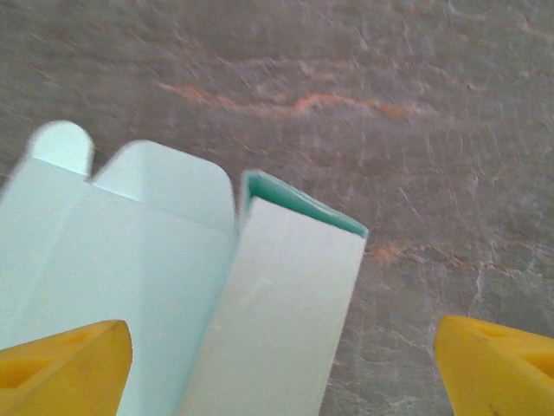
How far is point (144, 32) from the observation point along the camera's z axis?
23.7cm

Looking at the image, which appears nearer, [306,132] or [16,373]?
[16,373]

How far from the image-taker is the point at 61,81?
0.735 feet

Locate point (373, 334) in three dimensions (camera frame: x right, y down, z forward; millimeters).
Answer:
(55, 77, 200)

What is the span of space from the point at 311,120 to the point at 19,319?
211mm

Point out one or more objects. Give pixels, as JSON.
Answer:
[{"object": "box", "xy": [286, 303]}]

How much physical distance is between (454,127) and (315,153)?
10.2 cm

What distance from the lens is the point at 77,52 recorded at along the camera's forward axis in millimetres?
230

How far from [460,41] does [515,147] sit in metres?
0.090

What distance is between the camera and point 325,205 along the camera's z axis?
216 millimetres

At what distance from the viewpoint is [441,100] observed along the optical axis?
24.0cm

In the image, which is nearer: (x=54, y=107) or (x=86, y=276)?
(x=86, y=276)

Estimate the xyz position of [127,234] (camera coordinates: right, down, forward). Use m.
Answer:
(-0.092, 0.018, 0.204)

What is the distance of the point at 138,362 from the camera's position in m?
0.188

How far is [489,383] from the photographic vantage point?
7.1 centimetres

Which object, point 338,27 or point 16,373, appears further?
point 338,27

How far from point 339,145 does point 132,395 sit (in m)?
0.193

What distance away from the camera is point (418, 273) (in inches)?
8.28
